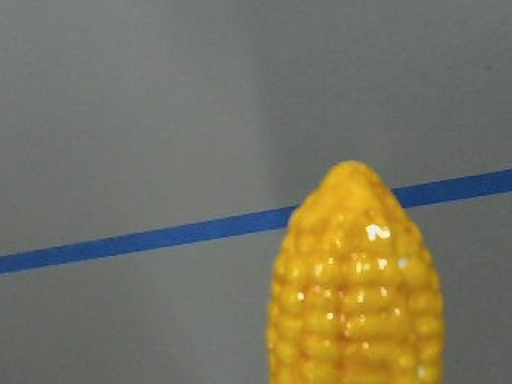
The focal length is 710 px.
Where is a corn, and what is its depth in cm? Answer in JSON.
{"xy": [355, 312], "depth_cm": 13.7}
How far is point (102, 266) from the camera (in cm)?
39.0
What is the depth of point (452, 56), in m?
0.333
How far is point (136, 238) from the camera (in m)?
0.384
